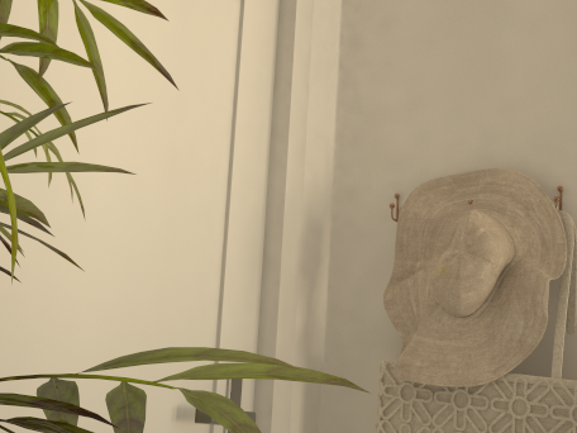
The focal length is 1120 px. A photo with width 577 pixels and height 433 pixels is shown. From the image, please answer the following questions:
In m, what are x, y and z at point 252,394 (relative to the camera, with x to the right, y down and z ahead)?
(-0.06, 0.31, 1.98)

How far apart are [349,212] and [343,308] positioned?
0.18m

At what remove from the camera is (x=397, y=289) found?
203 cm

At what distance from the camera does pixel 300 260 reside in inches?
82.1

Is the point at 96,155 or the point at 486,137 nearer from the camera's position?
the point at 96,155

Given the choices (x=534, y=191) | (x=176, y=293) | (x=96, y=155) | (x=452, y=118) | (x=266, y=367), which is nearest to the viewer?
(x=266, y=367)

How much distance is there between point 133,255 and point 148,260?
0.13ft

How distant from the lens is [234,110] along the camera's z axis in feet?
6.45

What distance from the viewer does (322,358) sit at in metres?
2.14

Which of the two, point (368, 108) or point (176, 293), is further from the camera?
point (368, 108)

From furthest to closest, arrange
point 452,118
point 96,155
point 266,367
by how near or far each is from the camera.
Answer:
point 452,118 > point 96,155 > point 266,367

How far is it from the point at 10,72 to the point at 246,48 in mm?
603

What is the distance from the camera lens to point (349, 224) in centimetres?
217

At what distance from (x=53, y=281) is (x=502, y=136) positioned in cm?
90

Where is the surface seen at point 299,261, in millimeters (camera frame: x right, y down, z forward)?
(19, 81, 2060)

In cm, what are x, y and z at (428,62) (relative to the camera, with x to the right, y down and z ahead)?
(27, -29, 215)

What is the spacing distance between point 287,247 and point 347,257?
175mm

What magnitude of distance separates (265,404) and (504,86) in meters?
0.72

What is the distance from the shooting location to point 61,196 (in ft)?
5.15

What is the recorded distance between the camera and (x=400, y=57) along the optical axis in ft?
7.14

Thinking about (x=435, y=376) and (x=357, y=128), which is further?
(x=357, y=128)

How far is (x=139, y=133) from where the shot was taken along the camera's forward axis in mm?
1730

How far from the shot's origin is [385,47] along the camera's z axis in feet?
7.21
